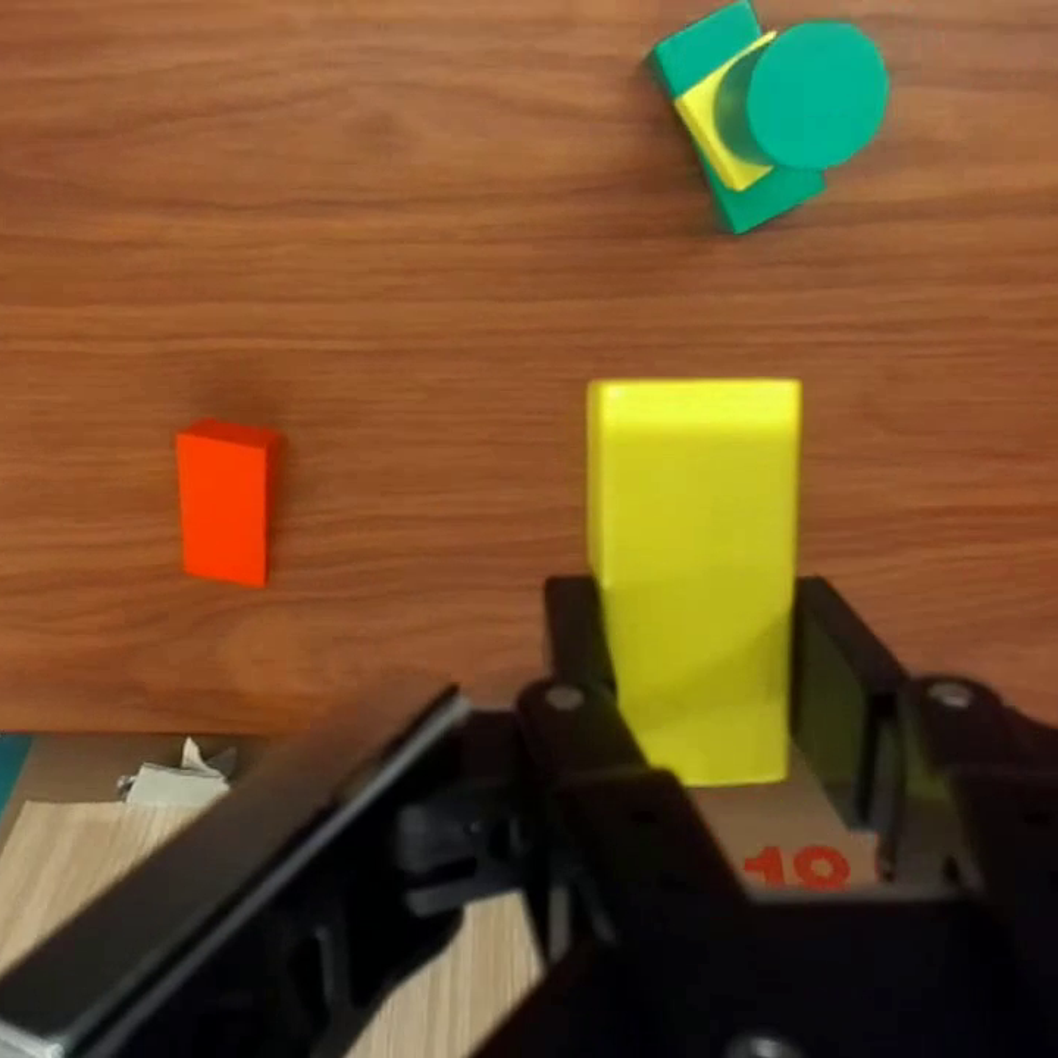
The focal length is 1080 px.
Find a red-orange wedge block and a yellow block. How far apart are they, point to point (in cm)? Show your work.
Red-orange wedge block: pixel (225, 503), depth ~ 36.8 cm
Yellow block: pixel (695, 575), depth ~ 16.1 cm
Difference in the image plane ~ 12.8 cm
Depth difference = 36.8 - 16.1 = 20.7 cm
Straight-line distance = sqrt(difference in the image plane**2 + depth difference**2) = sqrt(12.8**2 + 20.7**2) = 24.3 cm
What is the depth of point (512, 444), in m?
0.375
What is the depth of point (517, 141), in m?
0.343
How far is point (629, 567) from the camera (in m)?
0.161
